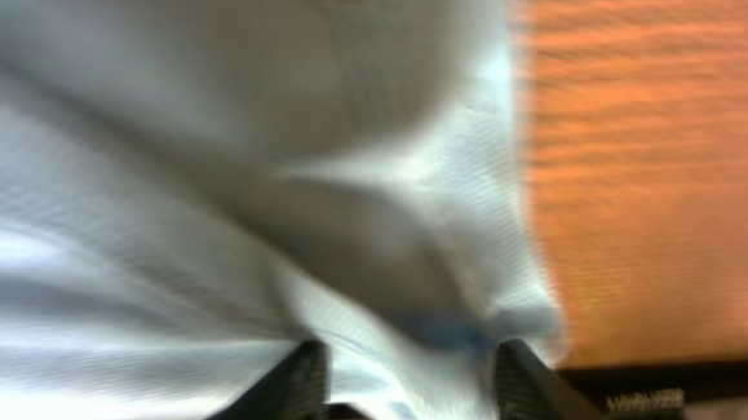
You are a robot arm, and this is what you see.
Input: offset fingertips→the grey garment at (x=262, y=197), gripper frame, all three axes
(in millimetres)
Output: Left by 48 mm, up by 17 mm and forward by 54 mm.
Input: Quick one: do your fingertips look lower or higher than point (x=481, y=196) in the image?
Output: Lower.
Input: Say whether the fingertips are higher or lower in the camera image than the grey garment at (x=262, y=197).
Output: Lower.
